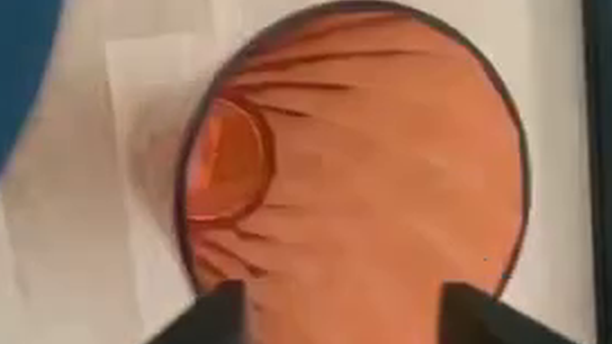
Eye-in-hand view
Question: Let me know the depth of pixel (547, 160). No need to be exact.
Answer: 378 mm.

Question: How far do you reckon pixel (547, 160) is from pixel (493, 248)? No need to be exact.
Answer: 211 mm.

Question: Tell me: pixel (55, 279) or pixel (534, 122), which is nearer the camera?
Answer: Pixel (55, 279).

